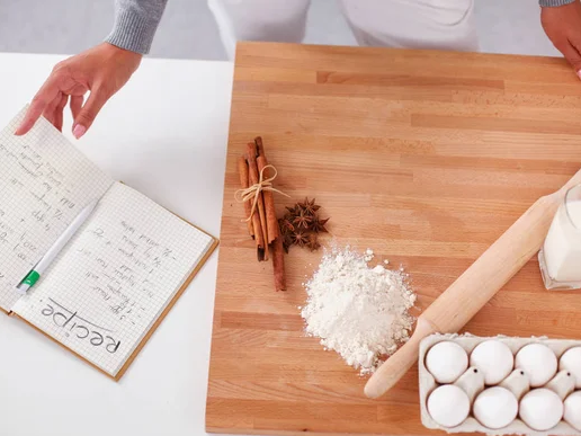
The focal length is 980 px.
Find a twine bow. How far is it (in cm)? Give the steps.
Position in the image: (258, 189)
Endpoints: (242, 221), (277, 171)
Size in the image = √((277 - 242)² + (221 - 171)²) = 61 px
Actual size ≈ 7.1 cm
Depth = focal length × actual size / size in the image = 980 × 7.1 / 61 = 114.1 cm
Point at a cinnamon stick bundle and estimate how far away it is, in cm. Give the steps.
Position in the image: (273, 225)
Endpoints: (258, 136), (282, 290)
Size in the image = √((282 - 258)² + (290 - 136)²) = 156 px
Actual size ≈ 17.8 cm
Depth = focal length × actual size / size in the image = 980 × 17.8 / 156 = 111.8 cm
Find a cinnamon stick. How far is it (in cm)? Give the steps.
Position in the image: (259, 198)
Endpoints: (249, 142), (267, 259)
Size in the image = √((267 - 249)² + (259 - 142)²) = 118 px
Actual size ≈ 14.1 cm
Depth = focal length × actual size / size in the image = 980 × 14.1 / 118 = 117.1 cm
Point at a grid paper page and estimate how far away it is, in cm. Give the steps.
Position in the image: (115, 278)
Endpoints: (56, 339), (173, 215)
Size in the image = √((173 - 56)² + (339 - 215)²) = 170 px
Actual size ≈ 20.0 cm
Depth = focal length × actual size / size in the image = 980 × 20.0 / 170 = 115.3 cm
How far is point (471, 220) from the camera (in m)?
1.150
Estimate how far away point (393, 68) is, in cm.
123.7
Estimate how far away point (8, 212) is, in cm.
113.2
